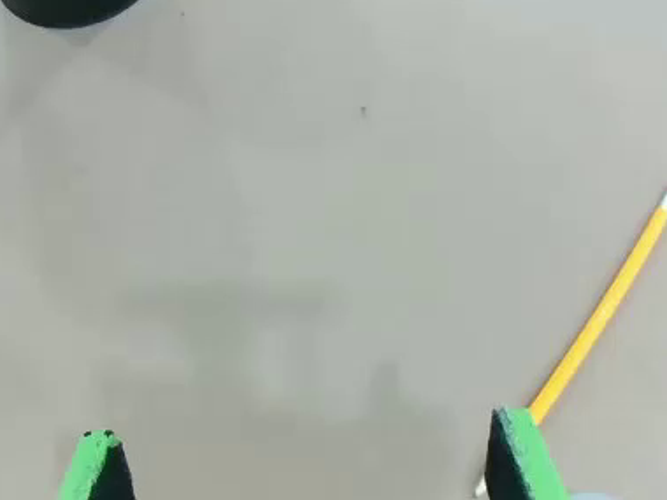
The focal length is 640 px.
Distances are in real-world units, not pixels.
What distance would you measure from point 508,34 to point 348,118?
0.314 feet

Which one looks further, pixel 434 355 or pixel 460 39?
pixel 460 39

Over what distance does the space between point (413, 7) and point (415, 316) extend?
14.3 cm

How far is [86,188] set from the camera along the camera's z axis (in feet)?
0.80

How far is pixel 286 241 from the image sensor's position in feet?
0.84

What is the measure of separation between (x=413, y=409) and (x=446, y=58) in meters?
0.16

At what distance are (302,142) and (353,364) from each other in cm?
9.3

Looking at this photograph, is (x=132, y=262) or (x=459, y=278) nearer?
(x=132, y=262)

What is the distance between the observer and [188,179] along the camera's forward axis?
25.1cm

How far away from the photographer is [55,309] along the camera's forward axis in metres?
0.23

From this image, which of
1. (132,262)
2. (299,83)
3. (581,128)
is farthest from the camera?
(581,128)

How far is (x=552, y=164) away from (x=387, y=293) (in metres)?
0.10

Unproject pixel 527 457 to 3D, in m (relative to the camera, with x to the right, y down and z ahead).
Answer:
(0.038, 0.040, 0.116)

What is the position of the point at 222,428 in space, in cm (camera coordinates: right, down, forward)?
(-4.4, 7.0, 24.0)

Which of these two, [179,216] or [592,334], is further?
[592,334]

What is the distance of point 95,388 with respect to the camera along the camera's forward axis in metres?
0.23

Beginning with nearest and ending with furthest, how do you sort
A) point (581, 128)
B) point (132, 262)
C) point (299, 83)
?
point (132, 262)
point (299, 83)
point (581, 128)

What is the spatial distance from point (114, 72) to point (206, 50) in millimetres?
40

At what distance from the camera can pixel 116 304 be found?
0.783 ft

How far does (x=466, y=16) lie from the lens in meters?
0.29

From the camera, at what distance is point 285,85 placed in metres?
0.27

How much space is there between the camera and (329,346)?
25.3 centimetres

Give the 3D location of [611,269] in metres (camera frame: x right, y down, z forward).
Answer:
(0.133, 0.008, 0.285)
